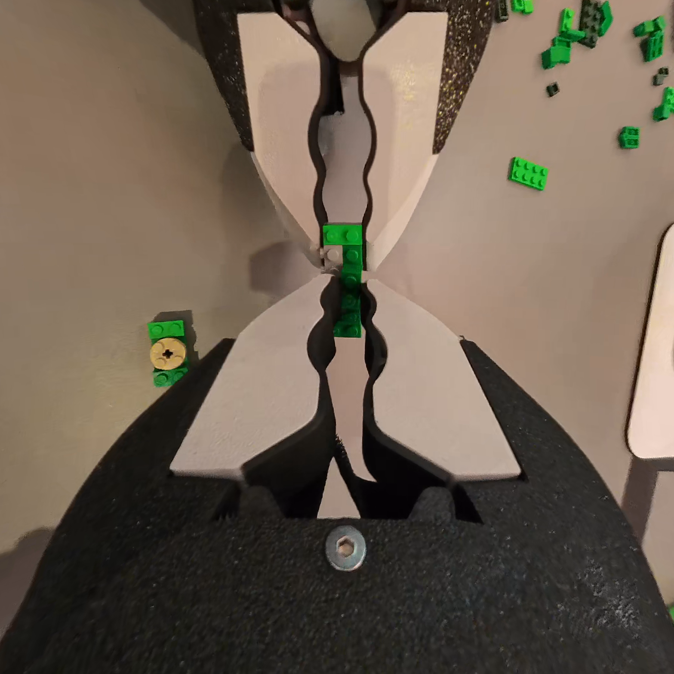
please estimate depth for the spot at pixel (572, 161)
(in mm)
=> It's 253 mm away.
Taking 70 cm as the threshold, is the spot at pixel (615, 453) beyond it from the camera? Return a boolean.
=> false
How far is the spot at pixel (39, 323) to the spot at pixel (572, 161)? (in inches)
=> Approximately 14.3 in.
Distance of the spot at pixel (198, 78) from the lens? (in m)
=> The camera is 0.172 m from the spot at pixel (198, 78).
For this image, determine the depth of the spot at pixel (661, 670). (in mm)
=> Maybe 44 mm.
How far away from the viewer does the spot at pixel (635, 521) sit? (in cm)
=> Estimated at 34.9 cm.
